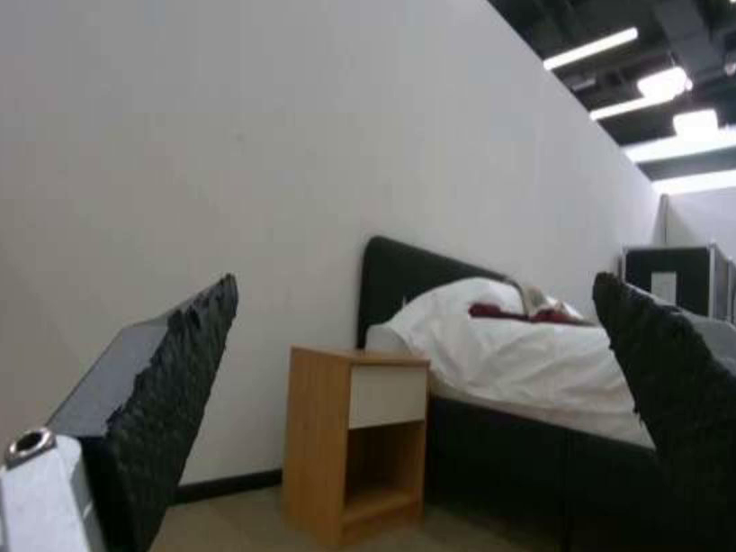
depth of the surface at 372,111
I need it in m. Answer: 2.057 m
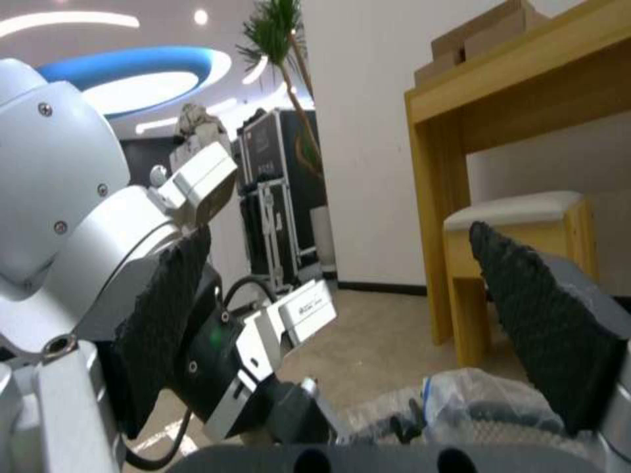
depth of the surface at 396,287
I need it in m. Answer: 1.934 m
